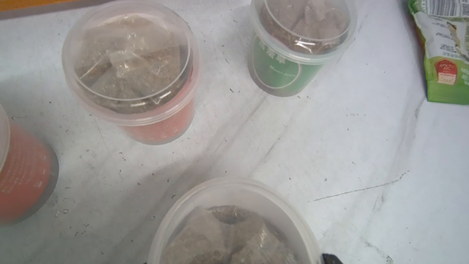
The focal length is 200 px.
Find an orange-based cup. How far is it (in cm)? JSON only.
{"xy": [130, 47], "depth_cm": 11.4}
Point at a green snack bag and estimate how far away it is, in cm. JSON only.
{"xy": [460, 25], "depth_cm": 22.0}
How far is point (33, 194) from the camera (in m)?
0.13
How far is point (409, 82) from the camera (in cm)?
20.9
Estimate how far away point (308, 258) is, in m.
0.09
